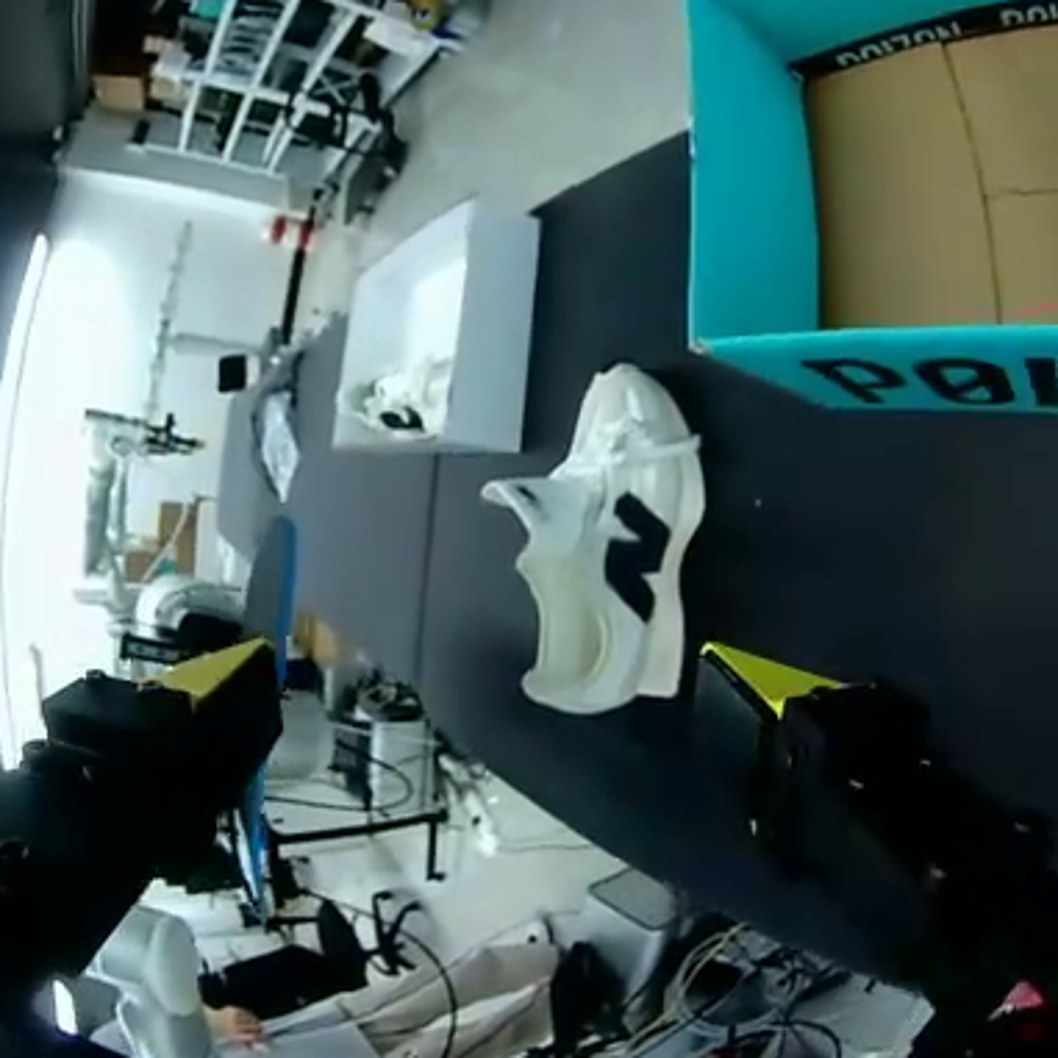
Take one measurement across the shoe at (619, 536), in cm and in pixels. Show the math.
Physical size ~ 14.8 cm
Opposite edges: (516, 558), (698, 520)
Size in the image = sqrt((698 - 516)**2 + (558 - 520)**2) = 186 px
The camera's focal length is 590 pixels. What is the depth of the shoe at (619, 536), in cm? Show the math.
Depth = focal length * physical size / size in the image = 590 * 14.8 / 186 = 46.9 cm
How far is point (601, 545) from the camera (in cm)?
42.1
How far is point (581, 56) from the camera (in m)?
1.97
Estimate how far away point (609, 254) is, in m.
0.58
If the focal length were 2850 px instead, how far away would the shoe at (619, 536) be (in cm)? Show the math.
Depth = focal length * physical size / size in the image = 2850 * 14.8 / 186 = 226.8 cm
